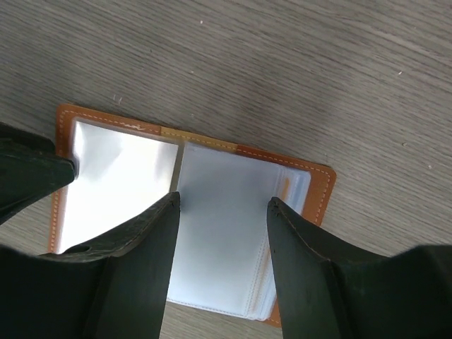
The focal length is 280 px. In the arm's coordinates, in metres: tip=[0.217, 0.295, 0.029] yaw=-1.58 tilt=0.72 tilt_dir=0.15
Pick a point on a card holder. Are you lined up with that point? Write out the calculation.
Card holder: pixel (318, 187)
Spot straight below the gripper: (223, 198)
Offset right in the picture: about 0.053 m
Offset up in the picture: about 0.007 m
Picture right, in the arm's axes = (cos(yaw), sin(yaw)) = (cos(-1.58), sin(-1.58)) = (-0.009, -1.000)
Picture up, in the arm's axes = (-sin(yaw), cos(yaw)) = (1.000, -0.009)
Move = offset right * picture right + offset up * picture up = 0.053 * (-0.009, -1.000) + 0.007 * (1.000, -0.009) = (0.007, -0.053) m
Goal = tip + move = (0.217, 0.295) + (0.007, -0.053) = (0.224, 0.242) m
Length of the move = sqrt(0.007^2 + (-0.053)^2) = 0.053 m
Lined up (within 0.02 m)? 0.053 >= 0.02, so no
